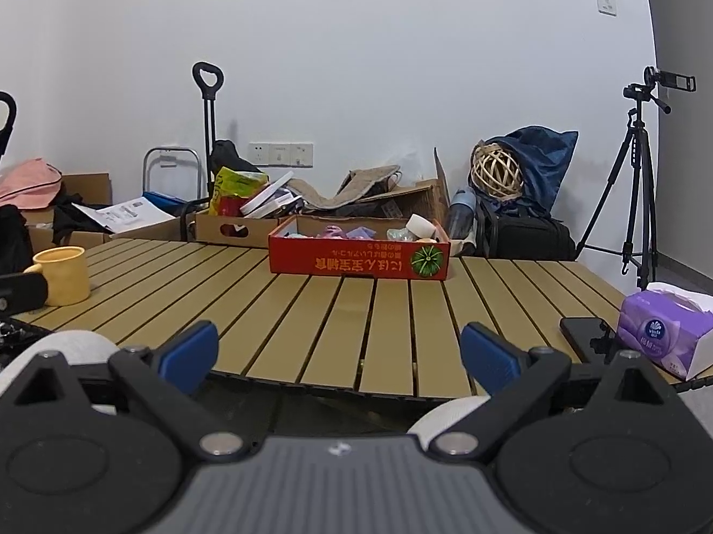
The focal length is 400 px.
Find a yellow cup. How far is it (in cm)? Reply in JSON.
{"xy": [64, 267], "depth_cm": 50.8}
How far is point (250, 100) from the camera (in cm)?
144.9
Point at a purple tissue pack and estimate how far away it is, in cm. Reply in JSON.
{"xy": [676, 352], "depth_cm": 32.5}
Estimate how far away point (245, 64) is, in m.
1.423
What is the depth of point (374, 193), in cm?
109.2
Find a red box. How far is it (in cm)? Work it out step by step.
Pixel: (379, 257)
Edge pixels: (268, 243), (449, 251)
Size in the image = √((449 − 268)² + (251 − 243)²) = 181 px
Real size ≈ 32.0 cm
Depth = focal length × real size / size in the image = 400 × 32.0 / 181 = 70.7 cm
